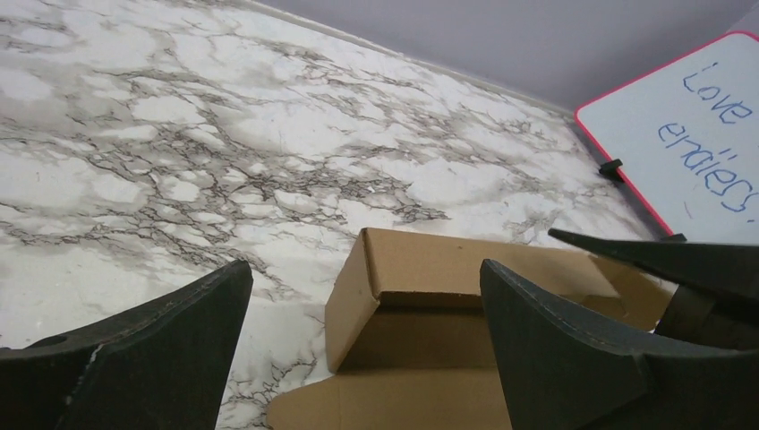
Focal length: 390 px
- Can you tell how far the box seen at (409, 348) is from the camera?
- About 27.4 centimetres.
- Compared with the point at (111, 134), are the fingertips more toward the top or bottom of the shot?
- The fingertips are closer to the bottom edge than the point at (111, 134).
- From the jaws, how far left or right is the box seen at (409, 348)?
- From here, 2.6 centimetres right.
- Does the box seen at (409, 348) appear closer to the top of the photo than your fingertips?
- No.
